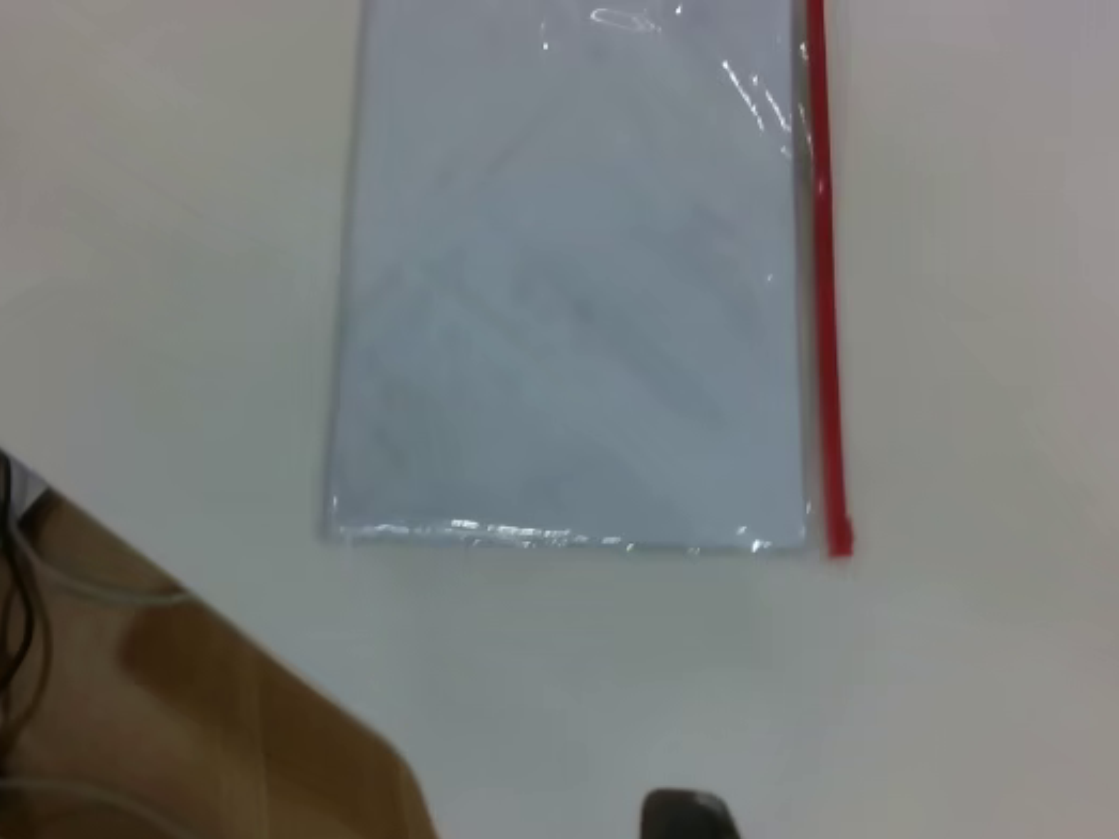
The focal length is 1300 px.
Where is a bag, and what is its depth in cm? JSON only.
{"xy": [574, 279], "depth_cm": 62.3}
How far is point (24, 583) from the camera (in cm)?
149.4
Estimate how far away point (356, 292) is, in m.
0.626
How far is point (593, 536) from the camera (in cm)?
58.2
